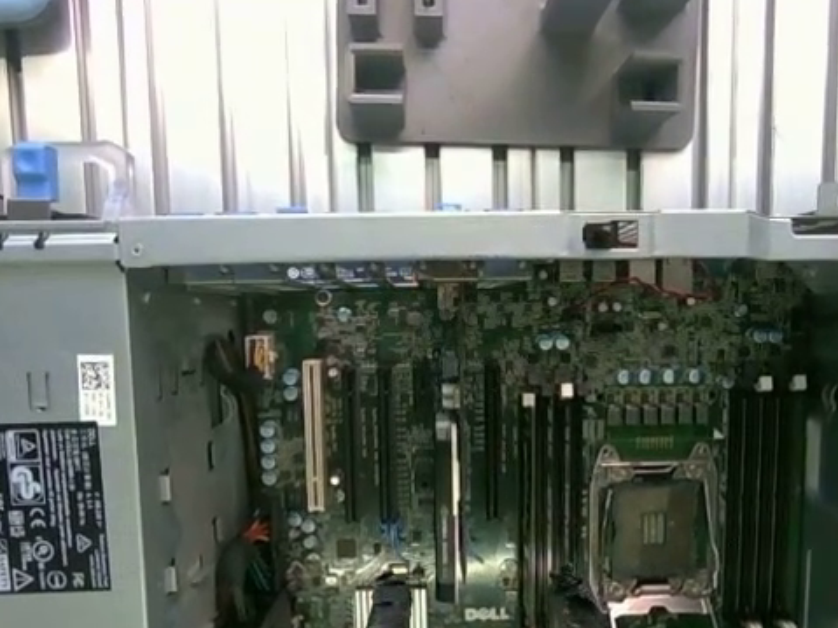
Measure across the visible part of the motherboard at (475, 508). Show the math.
Physical span ≈ 30.7 cm
Edges: (274, 516), (795, 497)
Span in the image = √((795 − 274)² + (516 − 497)²) = 521 px
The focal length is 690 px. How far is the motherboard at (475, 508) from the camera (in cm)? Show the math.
Distance from the camera = focal length × physical span / span in the image = 690 × 30.7 / 521 = 40.7 cm
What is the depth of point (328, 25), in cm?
39.8
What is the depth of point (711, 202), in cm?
41.3
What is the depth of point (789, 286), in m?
0.399
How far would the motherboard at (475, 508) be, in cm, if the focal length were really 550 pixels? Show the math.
Distance from the camera = focal length × physical span / span in the image = 550 × 30.7 / 521 = 32.4 cm
